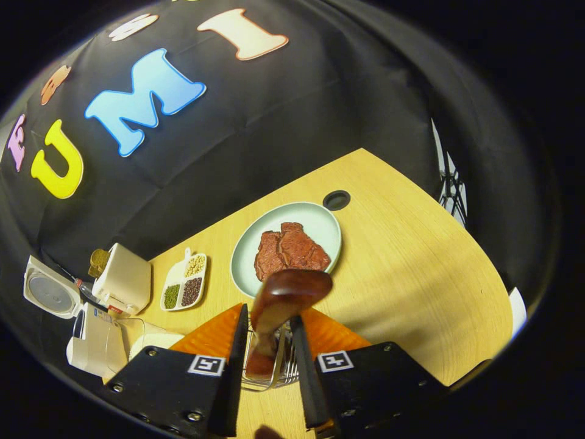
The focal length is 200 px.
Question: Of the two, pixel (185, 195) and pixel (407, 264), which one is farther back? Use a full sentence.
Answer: As for pixel (185, 195) and pixel (407, 264), the farther away is pixel (185, 195).

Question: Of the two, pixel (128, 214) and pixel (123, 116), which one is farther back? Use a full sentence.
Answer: As for pixel (128, 214) and pixel (123, 116), the farther away is pixel (128, 214).

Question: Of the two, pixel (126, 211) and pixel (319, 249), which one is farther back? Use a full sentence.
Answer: As for pixel (126, 211) and pixel (319, 249), the farther away is pixel (126, 211).

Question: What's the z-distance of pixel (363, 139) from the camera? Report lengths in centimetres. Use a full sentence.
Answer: By my estimate, pixel (363, 139) is 50.5 centimeters from the camera.

